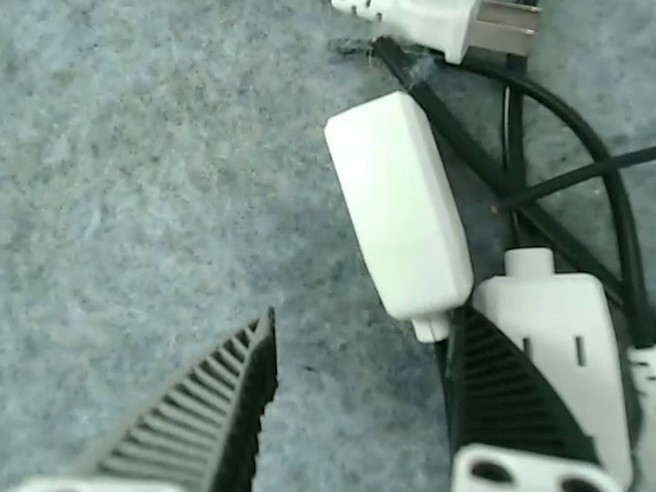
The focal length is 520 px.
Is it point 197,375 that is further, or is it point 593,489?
point 197,375

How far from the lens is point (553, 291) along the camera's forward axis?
0.123 meters

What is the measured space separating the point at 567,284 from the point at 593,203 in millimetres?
29

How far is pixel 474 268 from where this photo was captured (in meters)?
0.141

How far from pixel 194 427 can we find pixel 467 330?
61 millimetres

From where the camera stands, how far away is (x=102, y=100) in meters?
0.148

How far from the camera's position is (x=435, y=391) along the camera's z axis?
140 millimetres

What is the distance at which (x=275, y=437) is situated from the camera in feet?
0.469

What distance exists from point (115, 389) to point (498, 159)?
12.4cm

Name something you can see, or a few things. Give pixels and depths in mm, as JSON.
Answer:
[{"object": "long white socket block", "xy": [400, 219], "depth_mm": 112}, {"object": "slotted outlet", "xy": [567, 340], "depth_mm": 120}, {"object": "plug", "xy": [435, 13], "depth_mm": 125}]

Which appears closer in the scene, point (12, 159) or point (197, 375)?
point (197, 375)

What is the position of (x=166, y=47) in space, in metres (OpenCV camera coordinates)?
(-0.046, -0.057, 0.147)

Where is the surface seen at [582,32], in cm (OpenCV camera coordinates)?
(6.9, -5.8, 14.0)

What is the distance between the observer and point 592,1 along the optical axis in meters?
0.140

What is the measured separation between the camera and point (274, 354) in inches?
4.66

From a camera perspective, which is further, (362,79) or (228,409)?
(362,79)

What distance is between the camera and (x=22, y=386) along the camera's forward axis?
14.8cm
